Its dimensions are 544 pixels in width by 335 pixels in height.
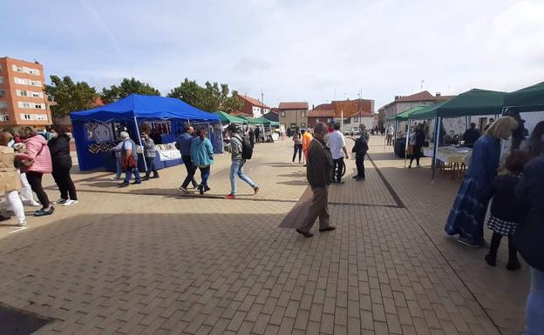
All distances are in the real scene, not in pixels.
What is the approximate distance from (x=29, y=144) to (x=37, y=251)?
96.8 inches

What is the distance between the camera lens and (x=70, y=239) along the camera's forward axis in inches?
176

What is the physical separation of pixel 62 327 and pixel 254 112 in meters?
67.5

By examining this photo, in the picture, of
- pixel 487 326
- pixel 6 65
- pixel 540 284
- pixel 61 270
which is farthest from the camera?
pixel 6 65

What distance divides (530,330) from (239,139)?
17.9 ft

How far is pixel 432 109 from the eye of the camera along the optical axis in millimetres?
9109

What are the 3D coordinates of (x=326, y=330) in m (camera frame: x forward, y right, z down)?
(2.34, 0.46, 1.38)

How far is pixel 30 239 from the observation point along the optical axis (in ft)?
14.8

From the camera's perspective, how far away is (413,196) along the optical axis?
6781 millimetres

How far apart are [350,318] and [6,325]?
310 cm

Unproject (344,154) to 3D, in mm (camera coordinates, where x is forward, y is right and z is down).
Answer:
(8039, 2112, -379)

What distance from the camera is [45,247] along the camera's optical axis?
13.7 feet

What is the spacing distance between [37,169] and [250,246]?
15.3 ft

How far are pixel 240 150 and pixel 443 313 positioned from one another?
4.83 metres

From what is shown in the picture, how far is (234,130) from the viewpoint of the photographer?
628 cm

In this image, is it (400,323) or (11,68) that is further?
(11,68)

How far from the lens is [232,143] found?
6.37 m

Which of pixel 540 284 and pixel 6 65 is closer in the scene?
pixel 540 284

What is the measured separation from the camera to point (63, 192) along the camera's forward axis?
6535mm

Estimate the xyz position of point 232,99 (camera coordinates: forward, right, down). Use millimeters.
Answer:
(39281, -5623, -9639)

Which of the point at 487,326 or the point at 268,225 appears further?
the point at 268,225

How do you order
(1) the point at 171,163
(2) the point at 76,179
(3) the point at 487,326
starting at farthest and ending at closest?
(1) the point at 171,163, (2) the point at 76,179, (3) the point at 487,326

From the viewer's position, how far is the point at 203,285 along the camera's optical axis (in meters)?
3.05
